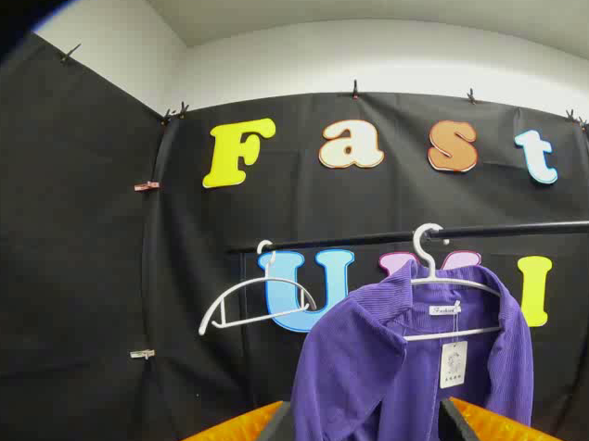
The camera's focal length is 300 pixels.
Is a purple corduroy jacket in the frame? (yes/no)
Yes.
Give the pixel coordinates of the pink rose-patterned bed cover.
There isn't a pink rose-patterned bed cover in this view.
